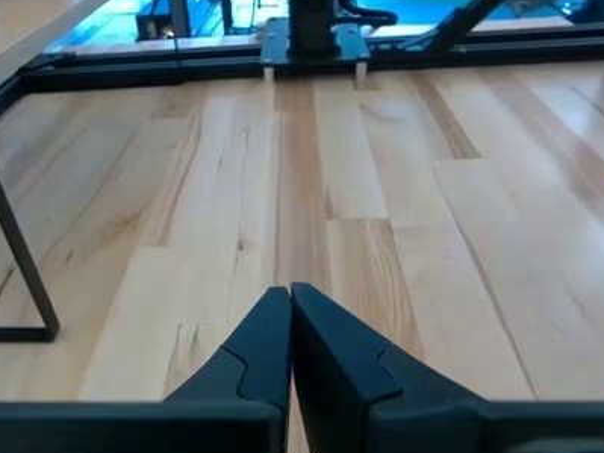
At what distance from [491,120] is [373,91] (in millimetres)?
129

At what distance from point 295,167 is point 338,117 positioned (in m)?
0.106

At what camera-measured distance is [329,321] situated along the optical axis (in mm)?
87

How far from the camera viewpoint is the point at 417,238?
34.5 cm

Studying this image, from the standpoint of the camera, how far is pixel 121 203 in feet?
1.249

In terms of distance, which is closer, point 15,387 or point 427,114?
point 15,387

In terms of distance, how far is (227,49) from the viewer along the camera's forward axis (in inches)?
24.44

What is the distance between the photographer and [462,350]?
0.884 feet

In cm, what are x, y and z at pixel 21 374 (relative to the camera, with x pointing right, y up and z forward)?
(-15.0, -8.0, 24.7)

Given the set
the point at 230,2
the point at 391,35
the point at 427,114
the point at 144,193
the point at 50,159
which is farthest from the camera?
the point at 230,2

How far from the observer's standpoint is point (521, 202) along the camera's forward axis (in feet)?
1.247

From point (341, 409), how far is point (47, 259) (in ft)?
1.028

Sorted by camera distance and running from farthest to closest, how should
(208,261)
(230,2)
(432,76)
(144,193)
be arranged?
(230,2)
(432,76)
(144,193)
(208,261)

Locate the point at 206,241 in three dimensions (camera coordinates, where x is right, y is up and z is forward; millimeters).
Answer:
(-68, -11, 343)

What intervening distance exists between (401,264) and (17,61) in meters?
0.252

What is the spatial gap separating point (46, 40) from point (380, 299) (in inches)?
9.68

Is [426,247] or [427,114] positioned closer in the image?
[426,247]

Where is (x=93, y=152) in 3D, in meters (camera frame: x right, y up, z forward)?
(-0.201, 0.072, 0.451)

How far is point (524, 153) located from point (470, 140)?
0.045 metres

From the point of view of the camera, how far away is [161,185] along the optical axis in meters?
0.402

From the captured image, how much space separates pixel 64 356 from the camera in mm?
259

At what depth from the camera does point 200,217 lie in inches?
14.37

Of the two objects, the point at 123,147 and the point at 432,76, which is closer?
the point at 123,147
